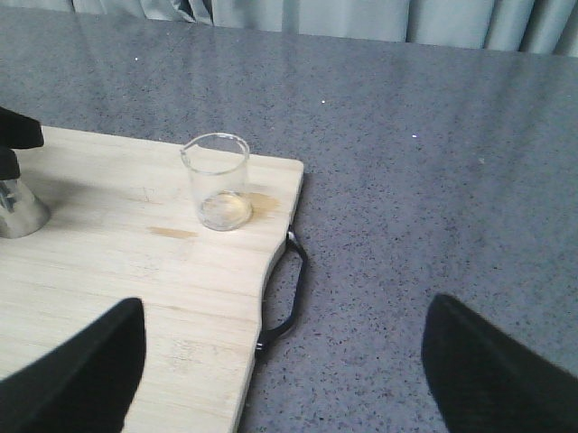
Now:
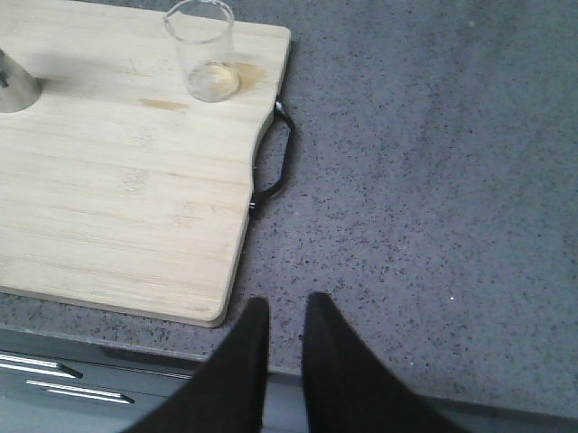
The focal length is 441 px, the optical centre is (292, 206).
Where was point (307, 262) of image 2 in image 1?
[321, 420]
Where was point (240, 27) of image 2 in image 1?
[255, 160]
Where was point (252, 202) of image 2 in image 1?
[259, 342]
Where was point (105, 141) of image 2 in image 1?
[106, 270]
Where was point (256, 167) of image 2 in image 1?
[265, 300]
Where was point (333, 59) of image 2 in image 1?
[346, 191]
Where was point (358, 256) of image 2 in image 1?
[382, 413]
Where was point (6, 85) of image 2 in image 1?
[13, 210]
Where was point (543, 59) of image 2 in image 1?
[559, 195]
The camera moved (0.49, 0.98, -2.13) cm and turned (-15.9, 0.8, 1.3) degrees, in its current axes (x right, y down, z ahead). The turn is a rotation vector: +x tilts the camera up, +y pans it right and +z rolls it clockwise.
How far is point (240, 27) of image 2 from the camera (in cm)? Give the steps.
In image 1: (255, 160)
Lens distortion: small
With the camera's turn undone = (255, 160) rotated by (15.9, -0.8, -1.3) degrees = (243, 30)
Disparity in x = 243 - 240 = 3 px, too small to triangulate
Estimated depth ≈ 40.6 cm
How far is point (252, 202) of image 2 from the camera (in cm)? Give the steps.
In image 1: (259, 342)
Lens distortion: small
With the camera's turn undone = (259, 342) rotated by (15.9, -0.8, -1.3) degrees = (256, 216)
Disparity in y = 216 - 202 = 14 px
Pixels from centre = 216 - 206 = 10 px
Depth = (focal length · move down - pixels from centre · move ahead) / disparity = (441 · 0.98 - 10 · (-2.13)) / 14 = (432.18 - (-21.3)) / 14 = 453.48 / 14 = 32.4 cm
